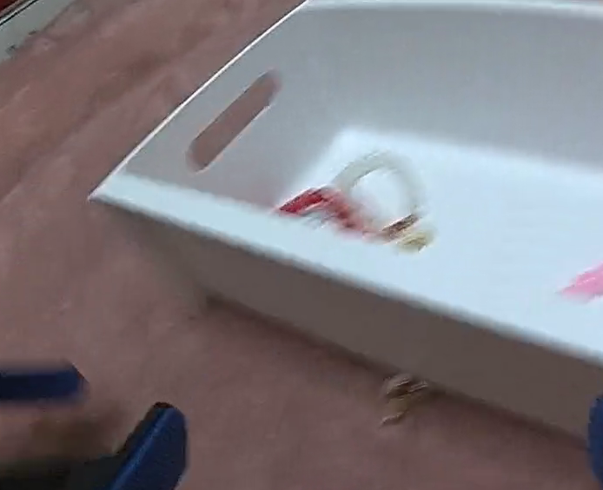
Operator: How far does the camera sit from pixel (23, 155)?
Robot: About 474 mm.
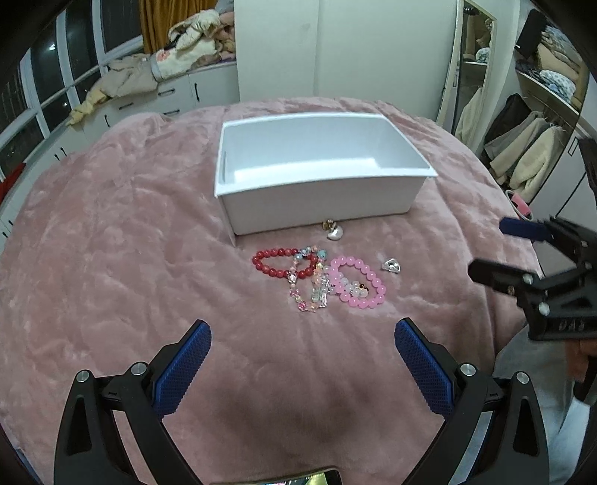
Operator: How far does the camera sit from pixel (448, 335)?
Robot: About 226 mm.
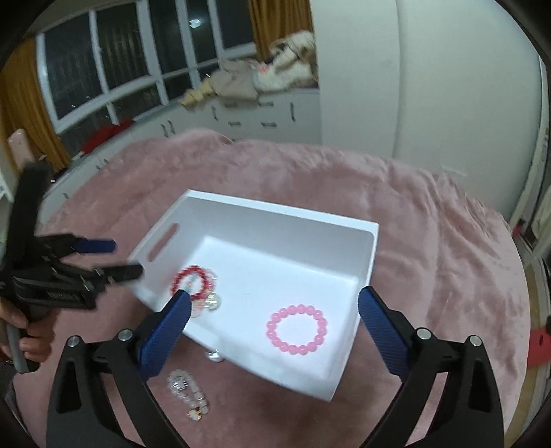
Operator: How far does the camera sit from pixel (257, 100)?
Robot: About 1367 mm.
